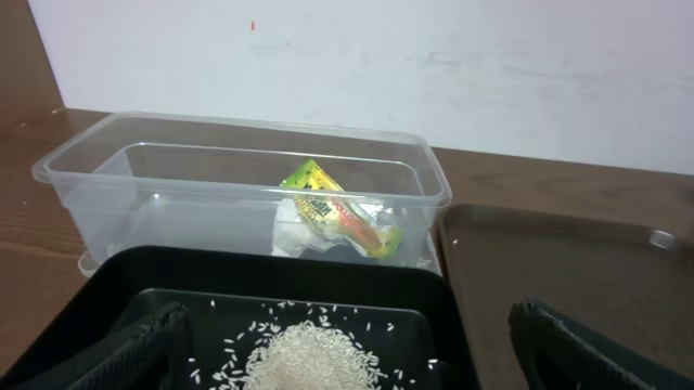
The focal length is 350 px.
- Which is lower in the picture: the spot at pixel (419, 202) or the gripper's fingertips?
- The gripper's fingertips.
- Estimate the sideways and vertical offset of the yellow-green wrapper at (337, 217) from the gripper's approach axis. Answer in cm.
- 0.9 cm to the left, then 6.8 cm down.
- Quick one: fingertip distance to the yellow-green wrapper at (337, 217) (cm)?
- 18.9 cm.
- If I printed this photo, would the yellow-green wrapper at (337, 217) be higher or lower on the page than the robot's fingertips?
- Higher.
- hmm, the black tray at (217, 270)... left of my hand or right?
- Left.
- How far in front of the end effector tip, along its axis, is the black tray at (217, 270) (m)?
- 0.164 m.
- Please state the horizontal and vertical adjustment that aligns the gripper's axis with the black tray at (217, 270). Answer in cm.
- 11.0 cm to the left, then 11.2 cm down.
